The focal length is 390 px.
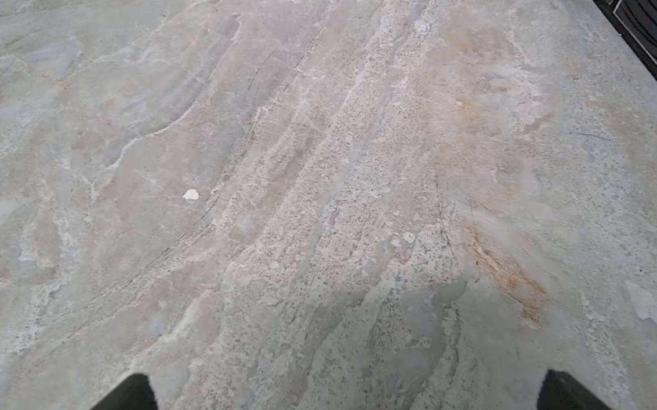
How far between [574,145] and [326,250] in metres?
0.17

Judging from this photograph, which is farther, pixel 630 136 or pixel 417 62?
pixel 417 62

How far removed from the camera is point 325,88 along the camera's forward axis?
0.27 meters

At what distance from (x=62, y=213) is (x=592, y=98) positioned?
0.34 meters

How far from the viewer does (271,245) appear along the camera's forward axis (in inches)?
8.08

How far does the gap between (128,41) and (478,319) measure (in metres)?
0.31

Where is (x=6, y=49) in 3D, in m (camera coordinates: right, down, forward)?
(-0.251, -0.115, 0.308)

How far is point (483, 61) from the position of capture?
0.28m

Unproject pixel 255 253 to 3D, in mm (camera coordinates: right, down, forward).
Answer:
(-36, 23, 203)

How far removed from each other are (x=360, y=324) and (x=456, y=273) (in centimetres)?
5.3

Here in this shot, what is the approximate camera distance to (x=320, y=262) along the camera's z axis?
19.9 centimetres

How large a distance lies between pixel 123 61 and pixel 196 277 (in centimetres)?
19.0

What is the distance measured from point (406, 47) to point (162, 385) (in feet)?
0.84

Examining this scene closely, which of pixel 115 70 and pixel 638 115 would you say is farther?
pixel 115 70

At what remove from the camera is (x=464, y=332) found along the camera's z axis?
0.18 metres

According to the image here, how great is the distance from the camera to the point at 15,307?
0.633 feet

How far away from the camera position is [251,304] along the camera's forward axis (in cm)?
18.9

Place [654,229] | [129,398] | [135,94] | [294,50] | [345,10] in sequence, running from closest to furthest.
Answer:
[129,398], [654,229], [135,94], [294,50], [345,10]

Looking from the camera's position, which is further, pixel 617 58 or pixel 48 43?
pixel 48 43

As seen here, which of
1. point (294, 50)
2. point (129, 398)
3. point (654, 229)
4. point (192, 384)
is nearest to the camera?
point (129, 398)

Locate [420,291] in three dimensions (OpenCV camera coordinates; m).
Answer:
(0.044, 0.038, 0.189)

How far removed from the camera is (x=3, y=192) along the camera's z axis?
231 mm

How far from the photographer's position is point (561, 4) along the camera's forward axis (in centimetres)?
32.0
